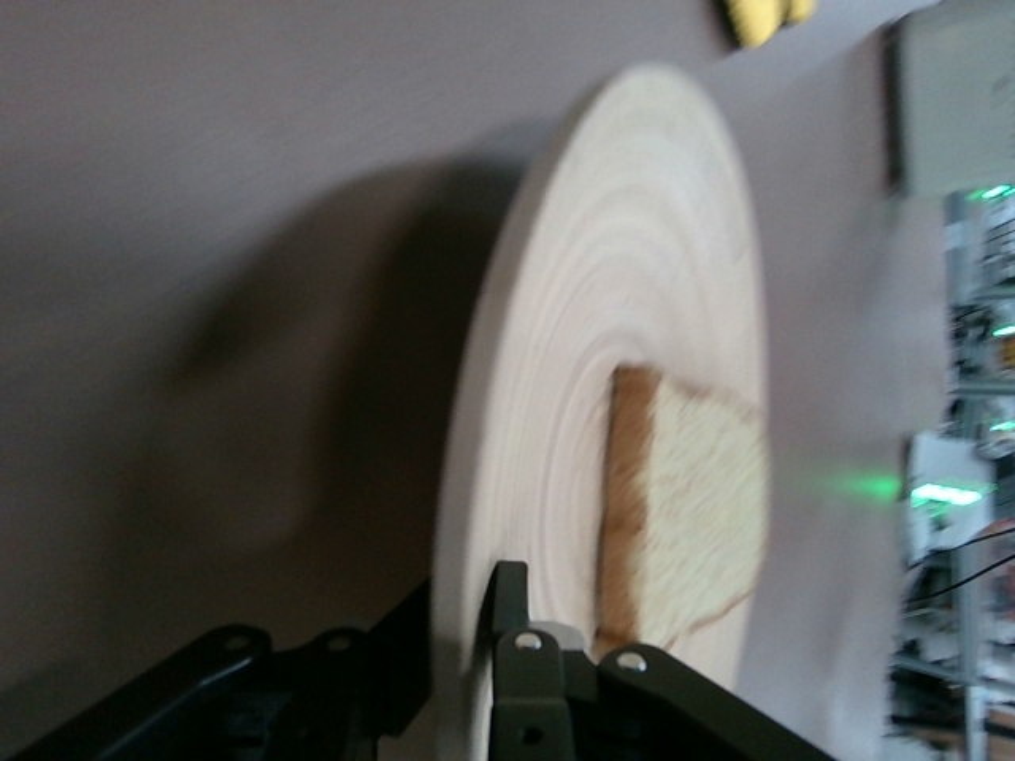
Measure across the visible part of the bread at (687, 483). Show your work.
True size ~ 10.0 cm
Endpoints: (677, 638), (694, 390)
Size in the image = sqrt((694 - 677)**2 + (638 - 390)**2) = 249 px
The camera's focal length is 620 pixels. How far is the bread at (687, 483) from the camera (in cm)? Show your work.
Depth = focal length * true size / size in the image = 620 * 10.0 / 249 = 24.9 cm
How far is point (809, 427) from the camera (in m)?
0.560
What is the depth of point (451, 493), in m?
0.121
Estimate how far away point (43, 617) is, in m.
0.127
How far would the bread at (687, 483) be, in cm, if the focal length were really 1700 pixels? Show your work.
Depth = focal length * true size / size in the image = 1700 * 10.0 / 249 = 68.3 cm
